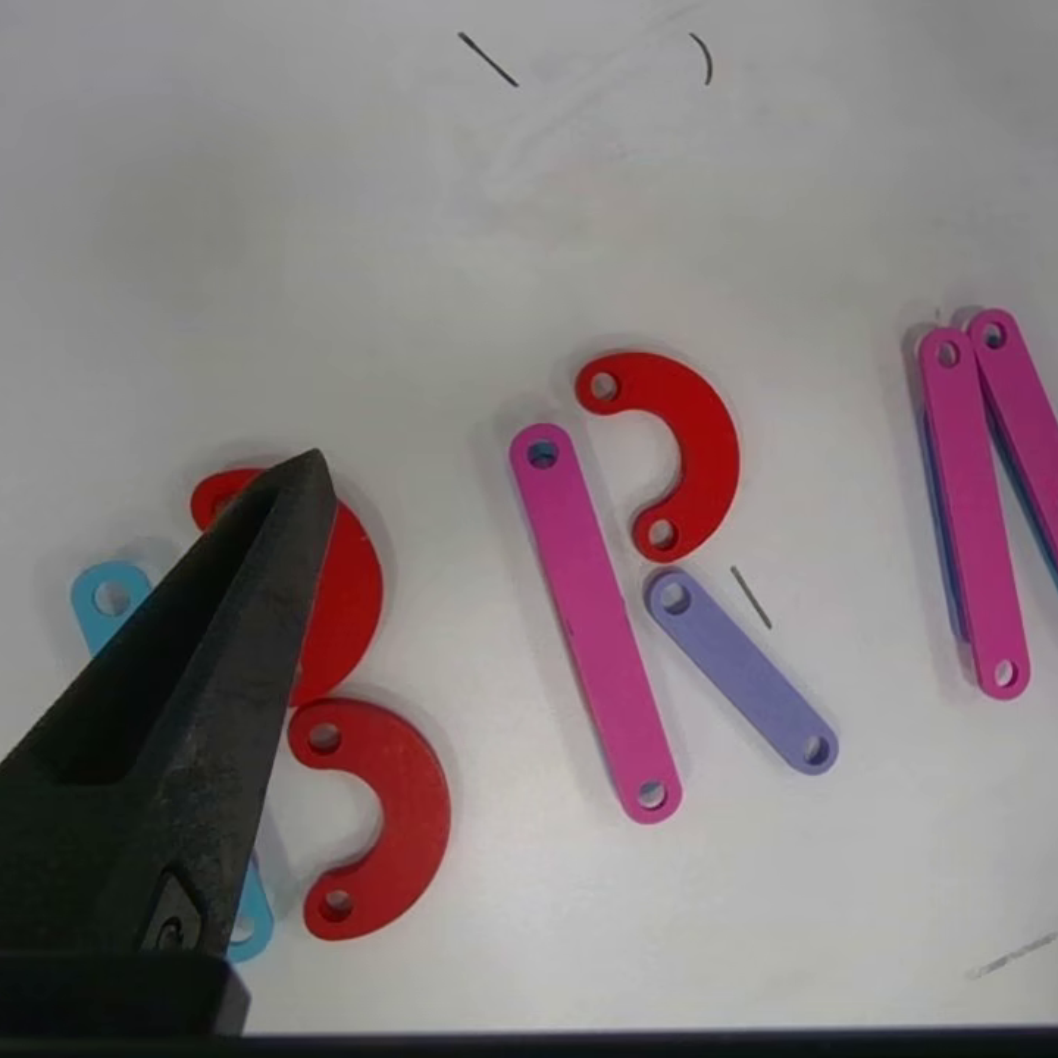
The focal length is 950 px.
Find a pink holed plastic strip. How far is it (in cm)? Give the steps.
Location: (566, 534)
Edges: (532, 427), (659, 820)
Span in the image = √((659 - 532)² + (820 - 427)²) = 413 px
Real span ≈ 13.1 cm
Depth = focal length × real span / span in the image = 950 × 13.1 / 413 = 30.1 cm
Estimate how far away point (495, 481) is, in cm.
29.7
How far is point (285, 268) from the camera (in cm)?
28.3
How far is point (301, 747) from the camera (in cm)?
27.7
